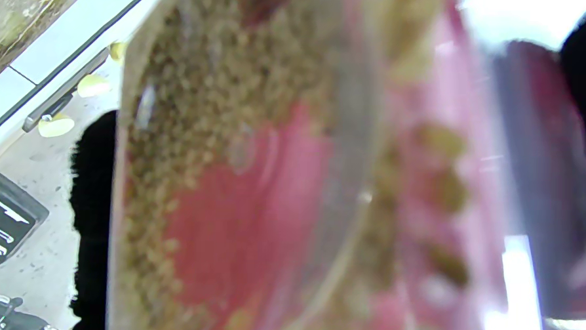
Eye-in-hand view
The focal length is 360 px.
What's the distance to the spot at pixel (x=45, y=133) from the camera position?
55.9 centimetres or so.
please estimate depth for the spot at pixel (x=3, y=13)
Around 35.9 centimetres.
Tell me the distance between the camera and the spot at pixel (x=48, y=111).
Close to 56.5 centimetres.
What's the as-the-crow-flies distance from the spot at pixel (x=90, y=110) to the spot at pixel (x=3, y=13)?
About 24.4 centimetres, straight-line.
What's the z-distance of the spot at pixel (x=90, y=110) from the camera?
Approximately 59.1 centimetres.
